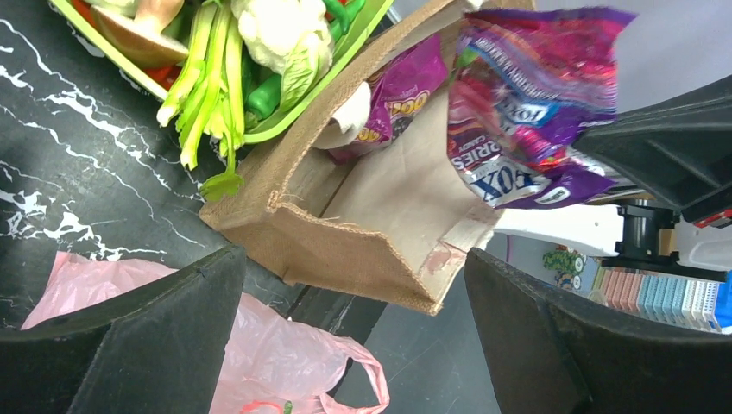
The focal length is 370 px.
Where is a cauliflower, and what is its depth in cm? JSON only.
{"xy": [280, 23], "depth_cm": 35.5}
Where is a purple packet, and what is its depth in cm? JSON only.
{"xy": [410, 77], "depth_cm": 39.6}
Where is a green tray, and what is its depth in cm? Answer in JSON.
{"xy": [275, 124], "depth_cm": 38.0}
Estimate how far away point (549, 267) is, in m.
0.79
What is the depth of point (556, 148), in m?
0.21
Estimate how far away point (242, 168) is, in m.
0.42
